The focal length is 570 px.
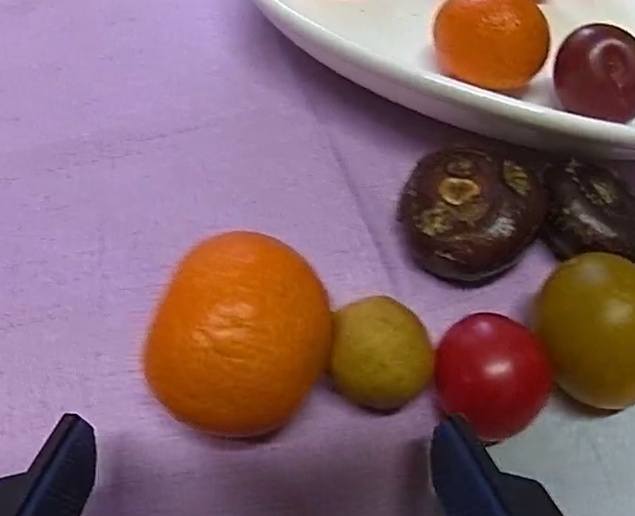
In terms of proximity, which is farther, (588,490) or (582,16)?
(582,16)

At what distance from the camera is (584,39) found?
175 mm

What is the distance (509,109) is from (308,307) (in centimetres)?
8.8

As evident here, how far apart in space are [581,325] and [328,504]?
0.07 metres

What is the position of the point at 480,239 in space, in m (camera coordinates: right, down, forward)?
(0.044, -0.005, 0.148)

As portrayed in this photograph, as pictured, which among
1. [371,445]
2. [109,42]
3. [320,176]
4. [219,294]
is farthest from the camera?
[109,42]

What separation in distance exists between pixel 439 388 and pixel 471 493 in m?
0.04

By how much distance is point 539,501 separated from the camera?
0.08m

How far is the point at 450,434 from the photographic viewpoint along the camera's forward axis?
0.11 m

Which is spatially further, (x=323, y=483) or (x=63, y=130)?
(x=63, y=130)

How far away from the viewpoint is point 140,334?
14.6 centimetres

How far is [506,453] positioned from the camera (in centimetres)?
13.2

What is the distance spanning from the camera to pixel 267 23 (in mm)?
235

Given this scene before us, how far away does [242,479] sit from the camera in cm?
12.6

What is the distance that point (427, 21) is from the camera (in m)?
0.23

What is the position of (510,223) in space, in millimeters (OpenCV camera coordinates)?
(52, -9, 148)

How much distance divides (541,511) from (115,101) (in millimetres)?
193

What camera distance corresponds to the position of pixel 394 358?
12.4 centimetres

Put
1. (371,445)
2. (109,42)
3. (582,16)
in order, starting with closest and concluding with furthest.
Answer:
(371,445) < (109,42) < (582,16)

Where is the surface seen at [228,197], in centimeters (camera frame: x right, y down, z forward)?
(-2.7, -1.9, 17.5)

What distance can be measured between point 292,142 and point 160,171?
45 mm

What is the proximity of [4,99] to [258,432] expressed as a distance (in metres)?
0.18
